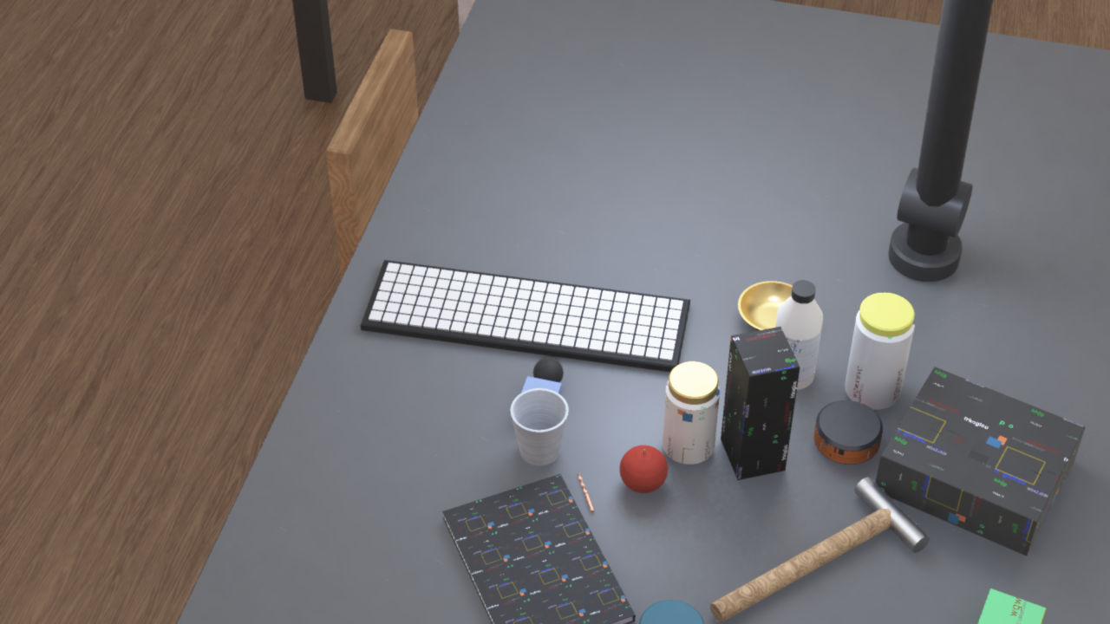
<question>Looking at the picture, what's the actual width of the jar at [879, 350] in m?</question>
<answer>Close to 0.07 m.</answer>
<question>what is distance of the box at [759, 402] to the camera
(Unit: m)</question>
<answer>It's about 2.17 m away.</answer>
